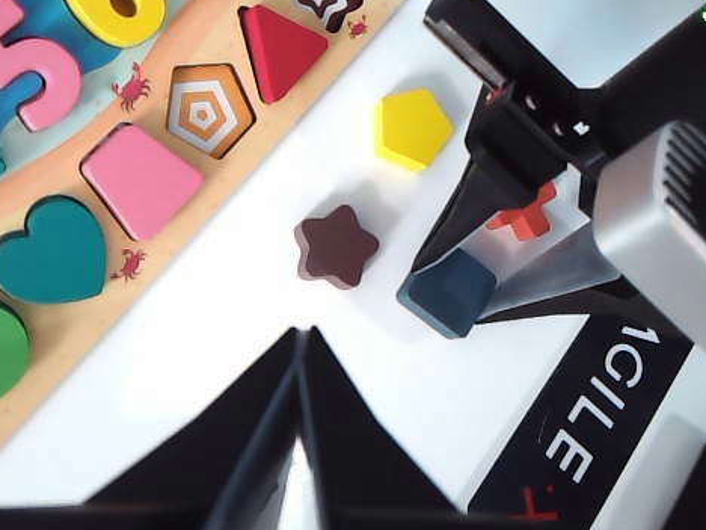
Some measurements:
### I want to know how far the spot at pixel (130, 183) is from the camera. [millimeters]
Around 233 mm.

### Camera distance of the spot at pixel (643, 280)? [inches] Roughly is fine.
About 6 in.

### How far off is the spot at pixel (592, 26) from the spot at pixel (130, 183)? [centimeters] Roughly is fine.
Roughly 24 cm in a straight line.

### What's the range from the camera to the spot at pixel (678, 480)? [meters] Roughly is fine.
Roughly 0.37 m.

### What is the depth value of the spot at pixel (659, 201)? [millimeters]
About 137 mm from the camera.

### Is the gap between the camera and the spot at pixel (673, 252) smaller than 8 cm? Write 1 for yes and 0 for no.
0

